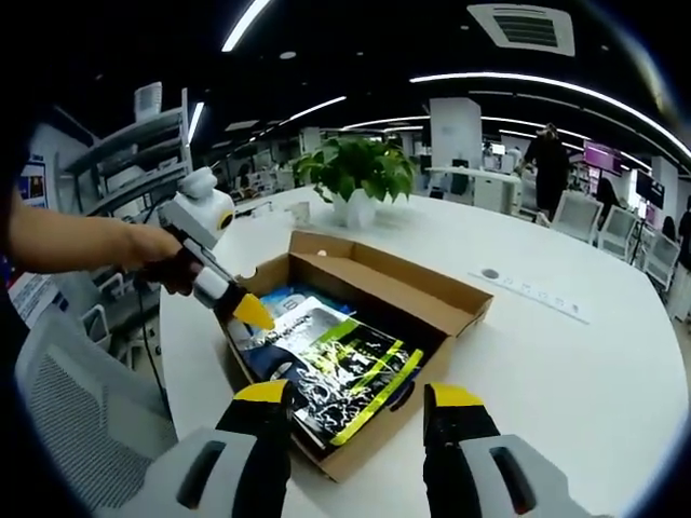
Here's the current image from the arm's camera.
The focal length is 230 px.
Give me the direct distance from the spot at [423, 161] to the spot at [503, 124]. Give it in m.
~2.694 metres
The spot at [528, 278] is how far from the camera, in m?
Looks like 0.399 metres.
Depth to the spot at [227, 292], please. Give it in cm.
The camera is 20.5 centimetres from the spot at [227, 292].
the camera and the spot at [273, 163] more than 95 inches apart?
yep
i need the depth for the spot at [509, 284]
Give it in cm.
It's roughly 38.9 centimetres from the lens.
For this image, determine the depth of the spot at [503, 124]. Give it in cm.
The depth is 413.4 centimetres.
